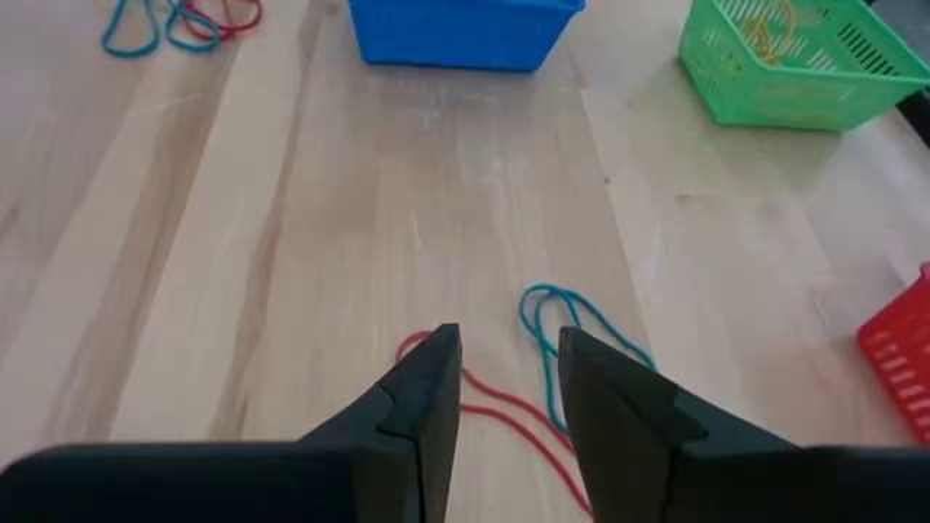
1. Which side border of the image, left or right, has less space between it and the green basket located at <782, 92>?
Right.
2. The green basket located at <782, 92> sits toward which compass direction, east or west, if this photo was taken with the camera level and looking north?
East.
